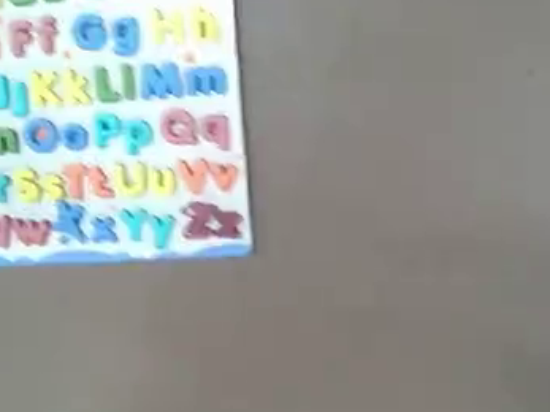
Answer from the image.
- real distance pixel 332,346 to pixel 544,393 (centimeters): 21.8
- real distance pixel 154,392 to pixel 485,368 (centimeters): 34.3
- real distance pixel 206,221 to pixel 281,43 (centimeters): 18.2
- pixel 206,221 z-depth (centimeters): 60.6
- range to pixel 544,393 (centimeters): 59.4
- pixel 481,219 depth value (centimeters): 57.8
